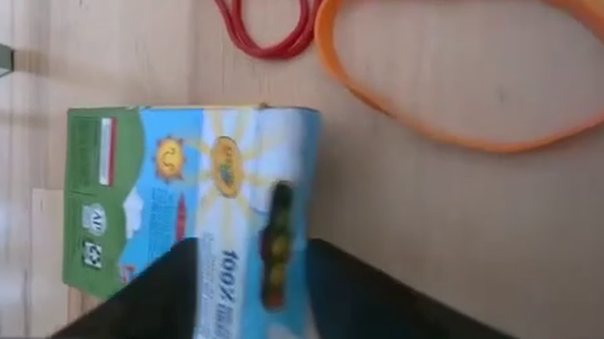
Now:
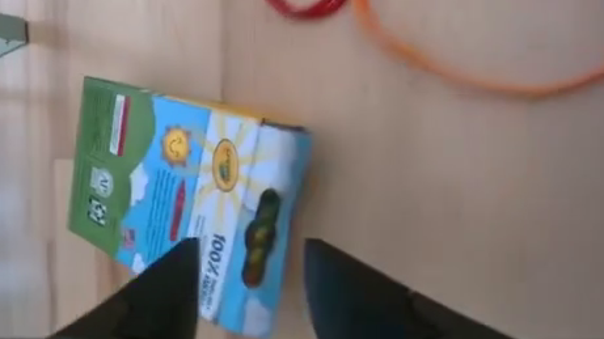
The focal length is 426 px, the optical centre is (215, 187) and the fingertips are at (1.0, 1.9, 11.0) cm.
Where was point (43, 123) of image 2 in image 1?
[26, 150]
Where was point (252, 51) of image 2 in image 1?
[218, 90]
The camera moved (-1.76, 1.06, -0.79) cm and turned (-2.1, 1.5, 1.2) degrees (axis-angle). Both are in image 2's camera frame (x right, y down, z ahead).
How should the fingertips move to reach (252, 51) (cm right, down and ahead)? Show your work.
In image 1: (218, 90)
Lens distortion: small
With the camera's turn undone = (218, 90) rotated by (2.1, -1.5, -1.2) degrees = (205, 73)
Disparity in x = 205 − 252 = -47 px
Pixels from centre = 205 − 215 = -10 px
Depth = (focal length × move right − pixels from centre × move ahead) / disparity = (426 × (-1.76) − (-10) × (-0.79)) / (-47) = (-749.76 − 7.9) / (-47) = -757.66 / (-47) = 16.1 cm
Right of the camera = (x − centre x) × depth / focal length = (252 − 215) × 16.1 / 426 = 1.4 cm
Down from the camera = (y − centre y) × depth / focal length = (51 − 187) × 16.1 / 426 = -5.1 cm
From the fingertips = (right, down, depth) − fingertips = (1.4, -5.1, 16.1) − (1.0, 1.9, 11.0) = (0.4, -7.0, 5.1) cm
Would closing now pinch that exact spot? no
